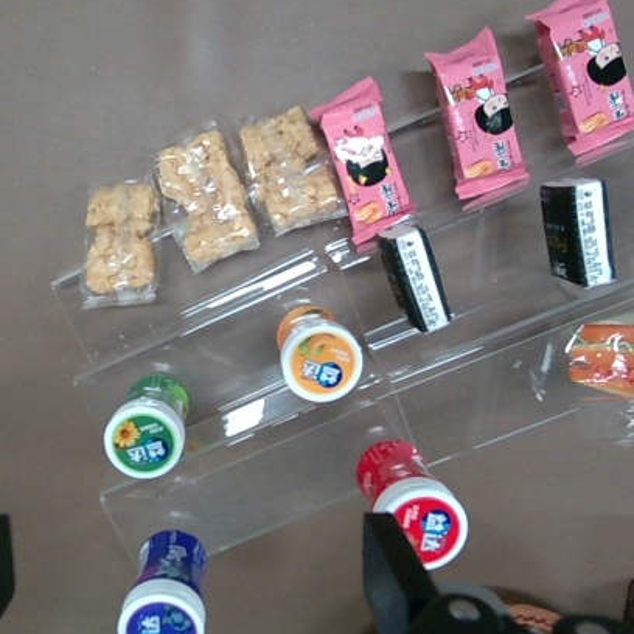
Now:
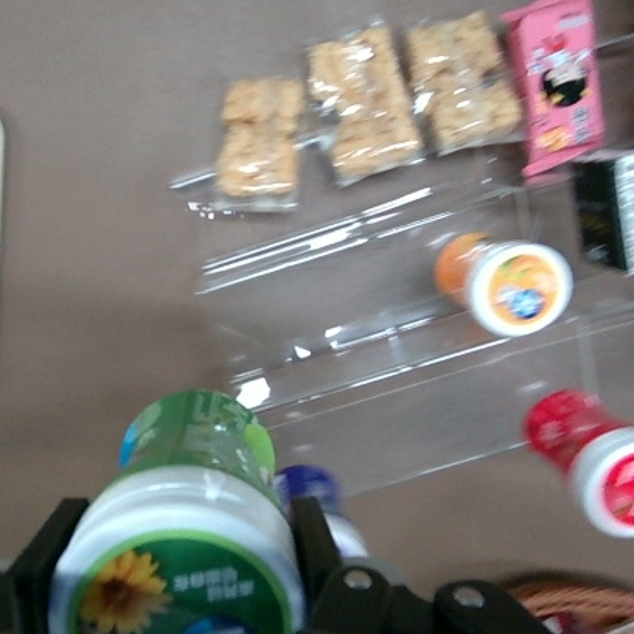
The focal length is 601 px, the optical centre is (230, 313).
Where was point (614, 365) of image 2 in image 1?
[478, 396]
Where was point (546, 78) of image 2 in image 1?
[352, 163]
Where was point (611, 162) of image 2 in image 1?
[394, 240]
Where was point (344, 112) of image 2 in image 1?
[189, 208]
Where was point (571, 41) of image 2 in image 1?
[366, 130]
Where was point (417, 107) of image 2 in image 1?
[252, 196]
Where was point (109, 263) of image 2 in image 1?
[12, 358]
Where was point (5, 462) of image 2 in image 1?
out of view
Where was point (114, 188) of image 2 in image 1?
[6, 292]
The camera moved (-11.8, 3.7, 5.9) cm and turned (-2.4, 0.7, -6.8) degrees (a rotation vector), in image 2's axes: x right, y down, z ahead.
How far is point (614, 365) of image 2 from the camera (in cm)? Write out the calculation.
In image 1: (478, 396)
Lens distortion: small
With the camera's turn undone = (478, 396) rotated by (2.4, -0.7, 6.8) degrees = (458, 398)
Shift in x = 458 − 614 = -156 px
Pixels from centre = 458 − 230 = 228 px
Depth = (focal length × move right − pixels from centre × move ahead) ÷ shift = (601 × (-11.8) − 228 × 5.9) ÷ (-156) = (-7091.8 − 1345.2) ÷ (-156) = -8437 ÷ (-156) = 54.1 cm
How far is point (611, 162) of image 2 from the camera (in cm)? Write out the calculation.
In image 1: (394, 240)
Lens distortion: small
With the camera's turn undone = (394, 240) rotated by (2.4, -0.7, 6.8) degrees = (396, 234)
Shift in x = 396 − 611 = -215 px
Pixels from centre = 396 − 230 = 166 px
Depth = (focal length × move right − pixels from centre × move ahead) ÷ shift = (601 × (-11.8) − 166 × 5.9) ÷ (-215) = (-7091.8 − 979.4) ÷ (-215) = -8071.2 ÷ (-215) = 37.5 cm
